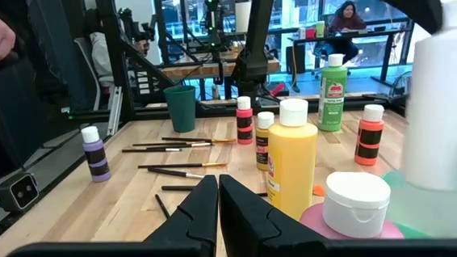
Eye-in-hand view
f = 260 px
1. To increase the gap between the tall white bottle at (423, 200) and the tall yellow bottle at (292, 133) by moving only the tall white bottle at (423, 200), do I sweep it right or left in the image?
Right.
2. Should the camera swing right or left to bring the tall white bottle at (423, 200) toward the centre of the view?
Right.
3. Switching sharp focus from the purple bottle at (94, 144) to the tall white bottle at (423, 200), should the focus distance move nearer or farther?
Nearer.
4. Rejecting the object shown lower in the frame, which of the tall yellow bottle at (292, 133) or the tall white bottle at (423, 200) would be chosen?
The tall yellow bottle.
5. Sorting the image centre and the purple bottle at (94, 144) by x descending, which comes first, the object or the centre?
The centre.
6. Rotate the picture so its left edge becomes the top. Is the purple bottle at (94, 144) now below or above the tall yellow bottle at (292, 133)?
Above.
